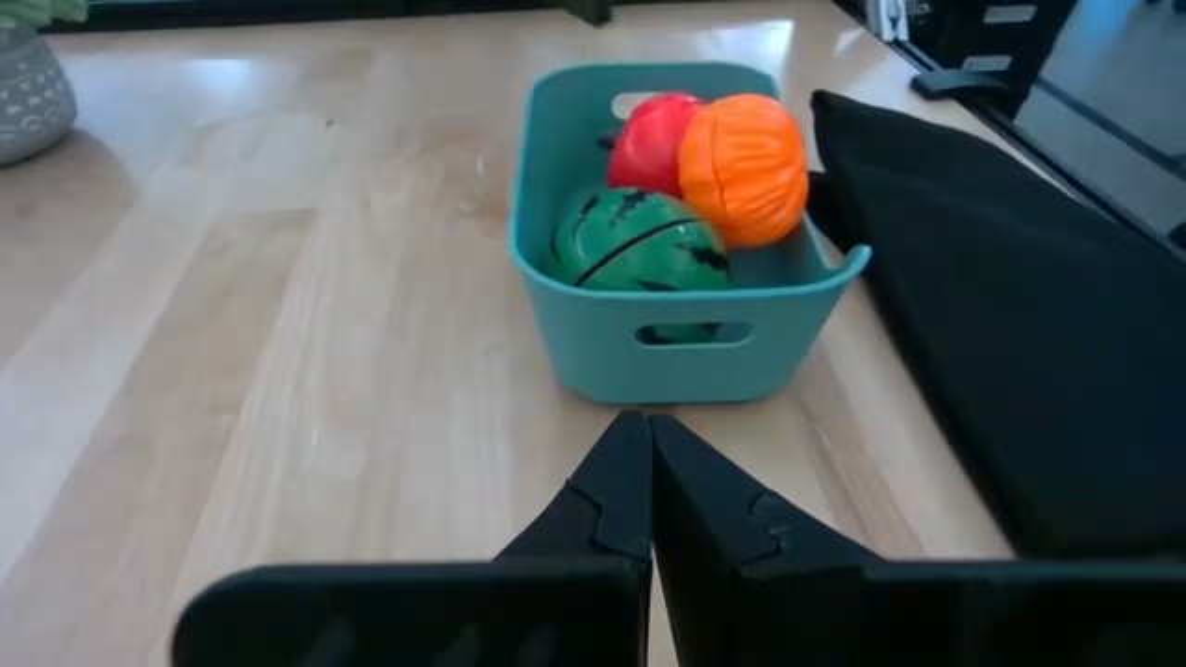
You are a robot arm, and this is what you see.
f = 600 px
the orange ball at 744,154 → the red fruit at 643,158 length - 4.5 centimetres
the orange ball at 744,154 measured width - 4.2 centimetres
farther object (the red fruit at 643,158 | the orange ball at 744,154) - The red fruit
